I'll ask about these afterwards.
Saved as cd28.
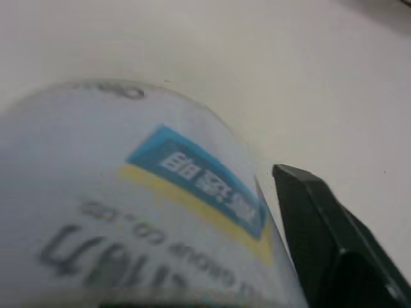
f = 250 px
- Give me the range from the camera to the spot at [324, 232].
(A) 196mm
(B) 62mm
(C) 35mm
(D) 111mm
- (B)
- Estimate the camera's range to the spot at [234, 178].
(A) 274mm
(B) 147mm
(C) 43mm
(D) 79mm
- (D)
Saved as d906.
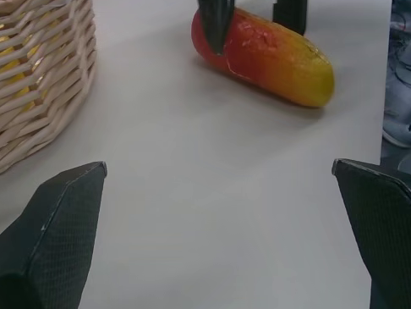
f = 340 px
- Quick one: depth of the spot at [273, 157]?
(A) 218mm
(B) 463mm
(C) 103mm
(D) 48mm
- (A)
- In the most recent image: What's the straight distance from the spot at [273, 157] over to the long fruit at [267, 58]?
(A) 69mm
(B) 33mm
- (A)
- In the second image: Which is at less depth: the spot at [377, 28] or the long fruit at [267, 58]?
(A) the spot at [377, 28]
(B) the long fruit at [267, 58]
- (B)
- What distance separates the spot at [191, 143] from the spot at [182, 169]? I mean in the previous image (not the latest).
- 16mm
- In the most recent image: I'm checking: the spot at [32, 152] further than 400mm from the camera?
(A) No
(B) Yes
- (A)
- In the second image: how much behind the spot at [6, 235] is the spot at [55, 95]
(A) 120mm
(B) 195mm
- (A)
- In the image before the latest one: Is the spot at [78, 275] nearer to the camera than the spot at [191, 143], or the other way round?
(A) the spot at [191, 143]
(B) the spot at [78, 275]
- (B)
